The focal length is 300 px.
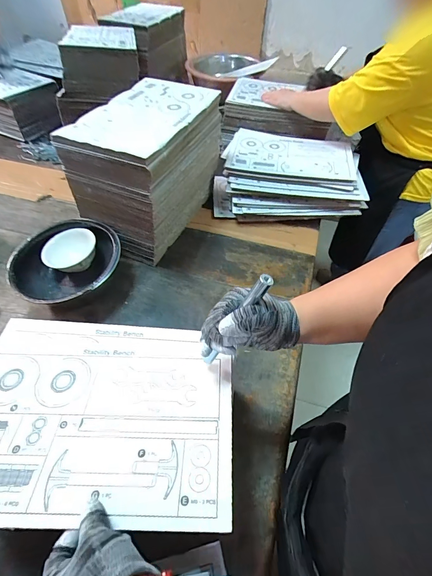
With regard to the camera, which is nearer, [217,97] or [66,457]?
[66,457]

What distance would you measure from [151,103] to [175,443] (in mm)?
760

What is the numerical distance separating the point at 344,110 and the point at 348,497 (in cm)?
93.7

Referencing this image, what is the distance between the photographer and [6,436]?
14.94 inches

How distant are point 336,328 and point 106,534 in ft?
1.025

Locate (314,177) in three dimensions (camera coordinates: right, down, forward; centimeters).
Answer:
(28.4, -31.7, 87.3)

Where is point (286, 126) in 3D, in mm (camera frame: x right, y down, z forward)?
(254, -581, 1094)

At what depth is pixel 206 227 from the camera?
3.017 ft

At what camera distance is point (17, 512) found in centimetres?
32.5

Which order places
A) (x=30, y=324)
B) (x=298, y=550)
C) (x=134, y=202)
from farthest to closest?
(x=134, y=202) > (x=30, y=324) > (x=298, y=550)

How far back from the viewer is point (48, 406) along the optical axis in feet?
1.329

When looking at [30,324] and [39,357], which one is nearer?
[39,357]

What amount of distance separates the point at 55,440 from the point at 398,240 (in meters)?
1.157

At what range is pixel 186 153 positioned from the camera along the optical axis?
727 millimetres

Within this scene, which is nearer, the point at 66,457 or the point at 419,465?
the point at 419,465

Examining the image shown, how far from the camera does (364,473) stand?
0.634 ft

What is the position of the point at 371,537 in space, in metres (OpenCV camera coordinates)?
(0.089, 0.142, 0.171)

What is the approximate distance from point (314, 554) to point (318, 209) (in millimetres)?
794

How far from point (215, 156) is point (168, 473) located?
2.634 feet

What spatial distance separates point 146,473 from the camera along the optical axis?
13.72 inches

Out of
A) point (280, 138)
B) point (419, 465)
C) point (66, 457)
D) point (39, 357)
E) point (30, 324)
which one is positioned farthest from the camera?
point (280, 138)

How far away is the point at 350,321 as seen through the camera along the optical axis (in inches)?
13.88

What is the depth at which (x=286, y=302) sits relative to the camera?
1.215 ft
